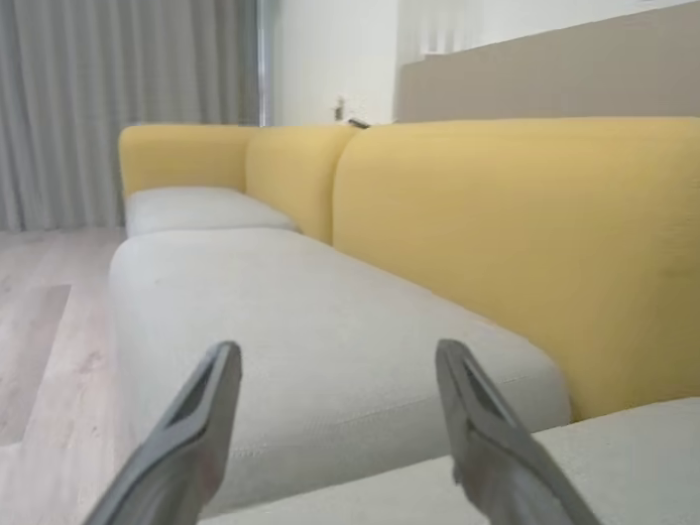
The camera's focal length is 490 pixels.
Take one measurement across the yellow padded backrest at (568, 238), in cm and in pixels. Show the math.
True size ≈ 42.7 cm
Endpoints: (568, 119), (568, 382)
Size in pixels = 382 - 119 = 263 px
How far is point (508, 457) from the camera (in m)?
0.08
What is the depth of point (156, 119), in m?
3.15
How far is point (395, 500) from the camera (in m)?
0.37
